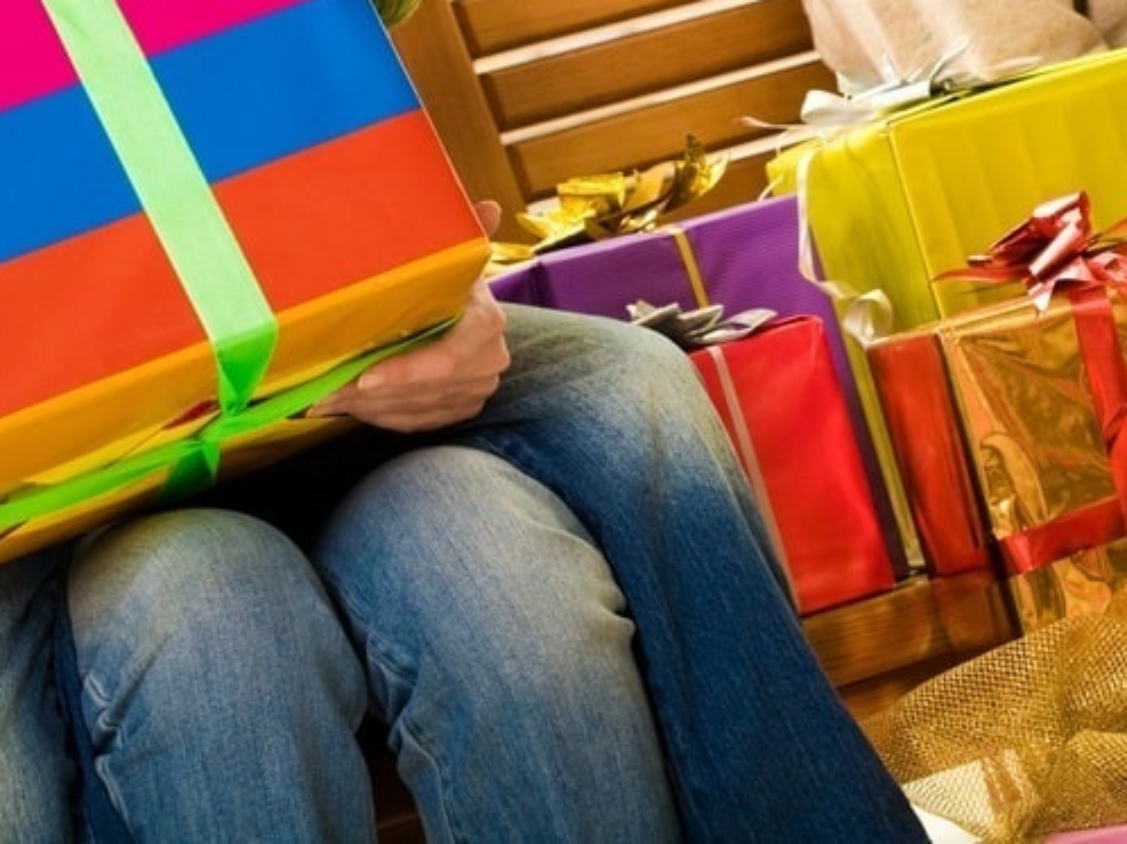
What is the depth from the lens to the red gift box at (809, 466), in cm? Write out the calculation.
Opposite edges: (755, 332), (851, 603)
True size across the line of sight: about 13.8 cm
Apparent size = sqrt((851 - 755)^2 + (603 - 332)^2) = 288 px
Focal length: about 6570 px
Depth = focal length * true size / apparent size = 6570 * 13.8 / 288 = 314.8 cm
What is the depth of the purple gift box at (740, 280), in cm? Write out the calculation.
Opposite edges: (498, 276), (924, 566)
True size across the line of sight: about 25.6 cm
Apparent size = sqrt((924 - 498)^2 + (566 - 276)^2) = 515 px
Depth = focal length * true size / apparent size = 6570 * 25.6 / 515 = 326.6 cm
